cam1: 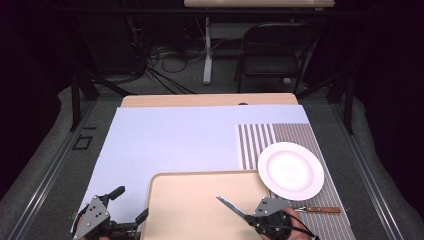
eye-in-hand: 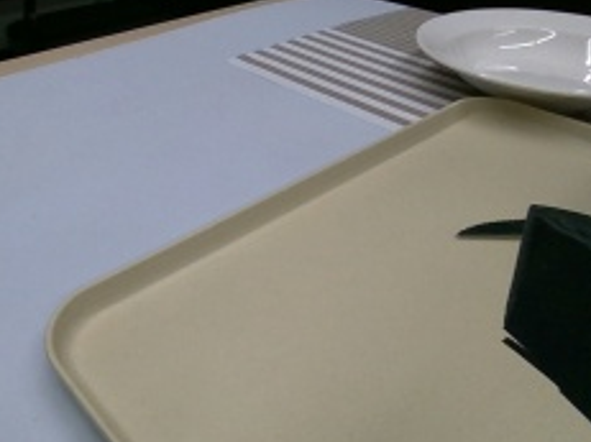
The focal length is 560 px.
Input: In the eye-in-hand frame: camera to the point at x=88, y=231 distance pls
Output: The range from the camera to the point at x=88, y=231 is 302 mm.
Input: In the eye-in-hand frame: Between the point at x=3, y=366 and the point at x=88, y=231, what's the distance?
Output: The direct distance between the point at x=3, y=366 and the point at x=88, y=231 works out to 99 mm.
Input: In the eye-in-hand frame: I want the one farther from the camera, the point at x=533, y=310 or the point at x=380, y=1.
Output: Comparing how far the point at x=533, y=310 and the point at x=380, y=1 are from the camera, the farther is the point at x=380, y=1.
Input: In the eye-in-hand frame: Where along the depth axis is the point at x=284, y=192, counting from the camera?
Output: The scene depth at the point at x=284, y=192 is 321 mm.
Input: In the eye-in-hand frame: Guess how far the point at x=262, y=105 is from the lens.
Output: The distance from the camera to the point at x=262, y=105 comes out to 449 mm.
